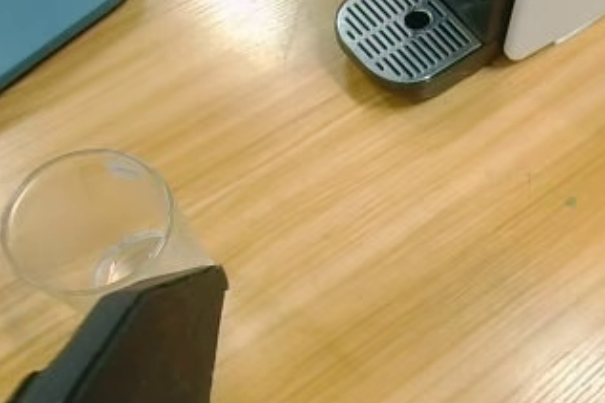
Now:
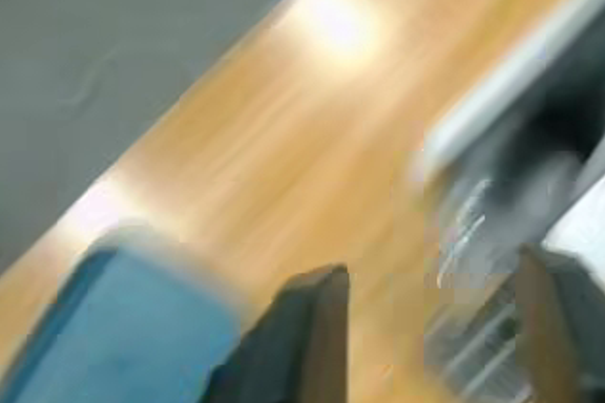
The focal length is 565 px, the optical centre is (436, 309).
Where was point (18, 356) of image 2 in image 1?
out of view
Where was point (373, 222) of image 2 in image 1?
out of view
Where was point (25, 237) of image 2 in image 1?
out of view
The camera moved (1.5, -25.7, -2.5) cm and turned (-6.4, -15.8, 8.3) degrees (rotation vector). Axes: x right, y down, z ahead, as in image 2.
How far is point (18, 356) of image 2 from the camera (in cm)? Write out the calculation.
Match in image 1: out of view, so can't triangulate
Depth by eye: about 46.3 cm
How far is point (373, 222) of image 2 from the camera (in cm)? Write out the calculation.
Match in image 1: out of view, so can't triangulate
Depth by eye: about 43.7 cm
